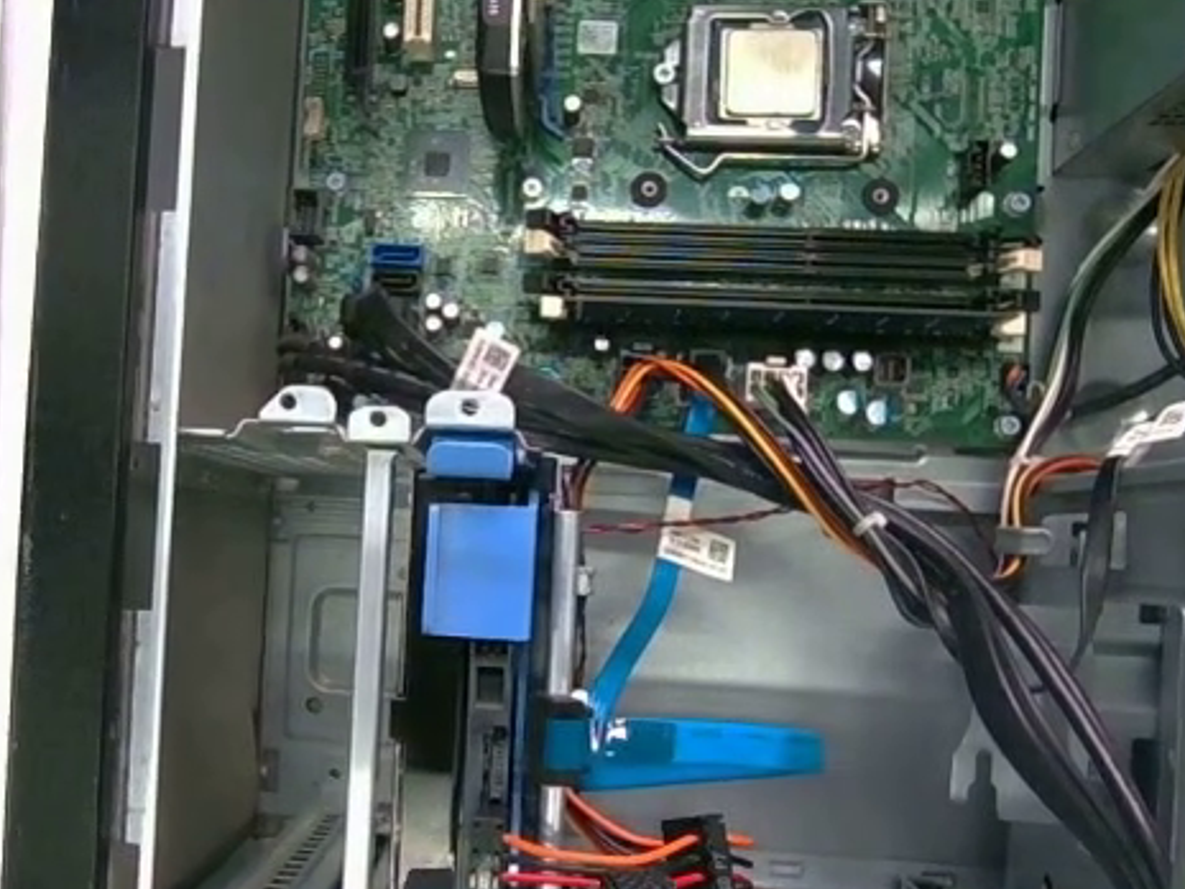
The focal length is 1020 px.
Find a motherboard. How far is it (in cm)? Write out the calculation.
Pixel: (724, 136)
Endpoints: (297, 154), (1040, 177)
Apparent size = √((1040 − 297)² + (177 − 154)²) = 743 px
True size ≈ 24.7 cm
Depth = focal length × true size ÷ apparent size = 1020 × 24.7 ÷ 743 = 33.9 cm
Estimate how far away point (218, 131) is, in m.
0.27
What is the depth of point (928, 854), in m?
0.34
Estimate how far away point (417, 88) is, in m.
0.34
